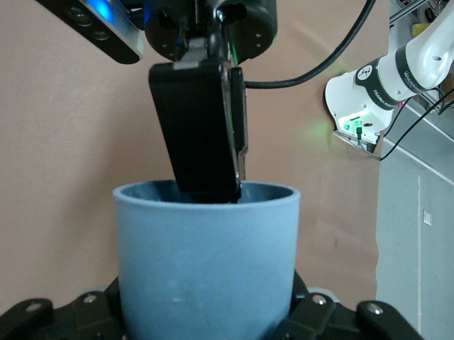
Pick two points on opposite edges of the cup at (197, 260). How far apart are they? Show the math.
Actual size ≈ 6.7 cm
Opposite edges: (118, 260), (294, 260)
Apparent size = 294 − 118 = 176 px
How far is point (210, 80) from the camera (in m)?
0.109
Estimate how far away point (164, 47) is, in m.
0.173
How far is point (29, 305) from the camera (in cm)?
10.1
